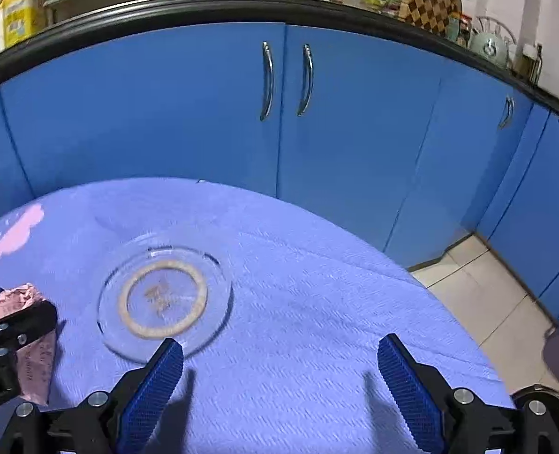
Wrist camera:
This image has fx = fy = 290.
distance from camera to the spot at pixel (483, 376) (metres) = 0.124
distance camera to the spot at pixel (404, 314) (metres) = 0.159
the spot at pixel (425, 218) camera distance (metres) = 0.790
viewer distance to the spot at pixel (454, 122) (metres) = 0.575
